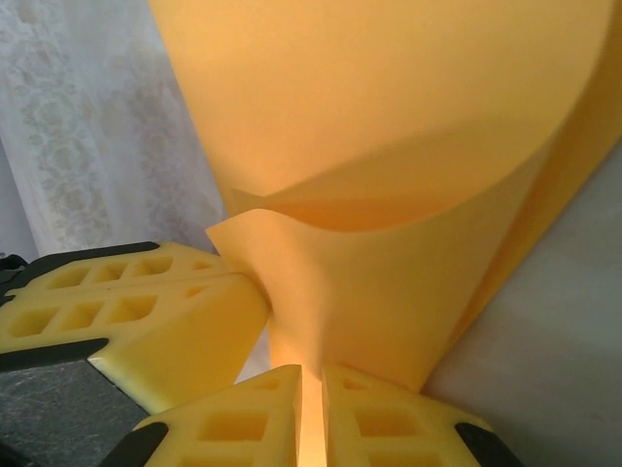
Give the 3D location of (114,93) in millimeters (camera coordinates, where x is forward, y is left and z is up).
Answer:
(145, 76, 55)

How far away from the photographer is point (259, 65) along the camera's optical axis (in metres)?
0.08

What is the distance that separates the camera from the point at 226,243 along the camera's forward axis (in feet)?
0.34

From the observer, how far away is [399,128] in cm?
6.1

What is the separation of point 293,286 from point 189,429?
38 mm

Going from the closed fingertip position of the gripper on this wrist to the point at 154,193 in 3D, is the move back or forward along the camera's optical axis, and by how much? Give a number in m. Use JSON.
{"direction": "forward", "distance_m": 0.052}

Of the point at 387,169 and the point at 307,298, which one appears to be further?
the point at 307,298

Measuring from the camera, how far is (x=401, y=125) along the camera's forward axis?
0.200 feet

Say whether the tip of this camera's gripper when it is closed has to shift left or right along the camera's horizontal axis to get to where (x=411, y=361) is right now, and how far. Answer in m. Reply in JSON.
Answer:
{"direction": "right", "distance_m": 0.019}

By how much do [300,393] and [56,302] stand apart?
0.210ft

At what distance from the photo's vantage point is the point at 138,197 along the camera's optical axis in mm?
159

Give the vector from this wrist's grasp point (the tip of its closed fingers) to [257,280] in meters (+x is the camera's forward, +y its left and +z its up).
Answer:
(0.006, 0.015, 0.024)

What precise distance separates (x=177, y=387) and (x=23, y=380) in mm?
28

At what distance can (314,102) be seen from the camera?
0.238 ft

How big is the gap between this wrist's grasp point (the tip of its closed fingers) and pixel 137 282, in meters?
0.05

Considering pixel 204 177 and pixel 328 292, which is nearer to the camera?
pixel 328 292

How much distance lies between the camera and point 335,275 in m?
0.08

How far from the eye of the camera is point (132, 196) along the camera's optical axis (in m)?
0.17

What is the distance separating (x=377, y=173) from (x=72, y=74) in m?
0.18

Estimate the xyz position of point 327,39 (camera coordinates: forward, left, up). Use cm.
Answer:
(6.6, -0.3, 3.4)

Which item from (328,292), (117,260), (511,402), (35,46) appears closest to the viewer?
(511,402)

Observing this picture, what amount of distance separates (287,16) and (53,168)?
10.52 inches

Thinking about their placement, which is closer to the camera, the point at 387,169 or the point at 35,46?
the point at 387,169

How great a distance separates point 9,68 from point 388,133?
1.093 ft

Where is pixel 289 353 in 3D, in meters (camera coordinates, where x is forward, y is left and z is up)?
(0.101, 0.006, -0.031)

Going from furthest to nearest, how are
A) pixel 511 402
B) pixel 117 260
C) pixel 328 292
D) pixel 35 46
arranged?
pixel 35 46 > pixel 117 260 > pixel 328 292 > pixel 511 402

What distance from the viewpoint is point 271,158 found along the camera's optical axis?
0.278ft
